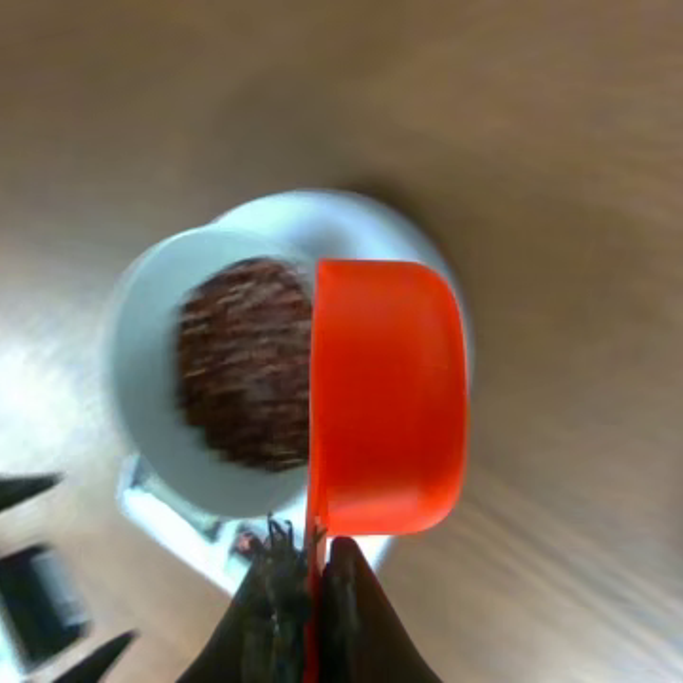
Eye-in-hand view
| depth reading for the orange scoop at pixel [387, 344] | 105 millimetres |
| width across the orange scoop at pixel [387, 344] | 26 millimetres |
| the white bowl at pixel [226, 490] depth from viewpoint | 270 millimetres |
| length (the orange scoop at pixel [387, 344]) | 48 millimetres |
